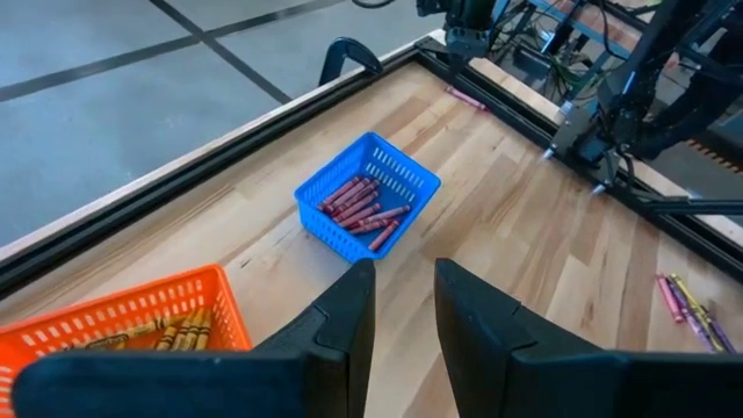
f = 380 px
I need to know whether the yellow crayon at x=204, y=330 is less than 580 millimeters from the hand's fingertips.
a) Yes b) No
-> a
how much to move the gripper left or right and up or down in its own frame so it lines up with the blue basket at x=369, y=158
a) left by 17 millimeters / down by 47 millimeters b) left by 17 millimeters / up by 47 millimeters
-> a
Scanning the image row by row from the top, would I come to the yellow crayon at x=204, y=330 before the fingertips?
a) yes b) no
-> b
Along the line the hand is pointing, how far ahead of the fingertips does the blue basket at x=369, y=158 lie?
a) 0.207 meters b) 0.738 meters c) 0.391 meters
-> c
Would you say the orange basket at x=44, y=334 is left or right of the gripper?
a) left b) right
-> a
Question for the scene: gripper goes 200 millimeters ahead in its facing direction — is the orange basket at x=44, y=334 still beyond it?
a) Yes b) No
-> b
